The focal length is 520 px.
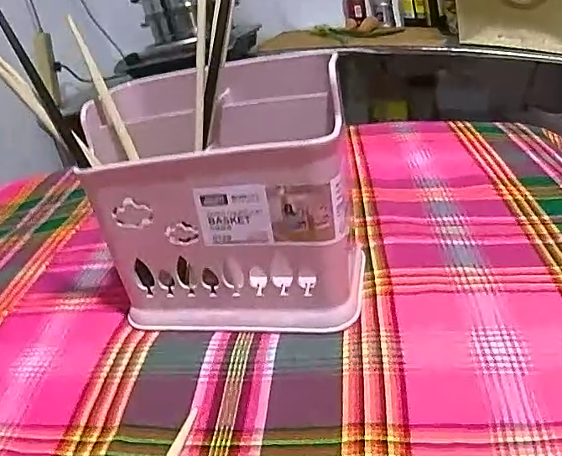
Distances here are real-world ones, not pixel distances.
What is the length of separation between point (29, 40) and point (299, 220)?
1.355m

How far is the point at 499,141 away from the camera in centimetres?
54.6

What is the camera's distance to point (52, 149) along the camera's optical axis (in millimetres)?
1407

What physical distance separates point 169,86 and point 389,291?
19.1 centimetres

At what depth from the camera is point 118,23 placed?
166.5 centimetres

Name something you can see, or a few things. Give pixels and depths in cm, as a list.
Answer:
- pink utensil basket (232, 220): 26.9 cm

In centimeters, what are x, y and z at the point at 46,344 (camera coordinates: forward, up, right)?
(30.8, -7.4, -15.3)

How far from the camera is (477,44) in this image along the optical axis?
1.100 meters

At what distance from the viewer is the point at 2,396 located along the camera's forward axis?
266 mm

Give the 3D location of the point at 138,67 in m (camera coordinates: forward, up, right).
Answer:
(1.275, 0.433, -0.343)

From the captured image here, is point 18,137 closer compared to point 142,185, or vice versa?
point 142,185

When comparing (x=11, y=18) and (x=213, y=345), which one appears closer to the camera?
(x=213, y=345)

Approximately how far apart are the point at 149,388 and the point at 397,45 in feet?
3.423

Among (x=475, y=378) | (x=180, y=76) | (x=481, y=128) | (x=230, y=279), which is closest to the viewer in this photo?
(x=475, y=378)

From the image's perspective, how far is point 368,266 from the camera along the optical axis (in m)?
0.342

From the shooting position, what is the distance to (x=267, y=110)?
0.929 feet

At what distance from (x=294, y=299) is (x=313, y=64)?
14.5cm

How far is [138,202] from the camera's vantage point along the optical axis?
0.897ft
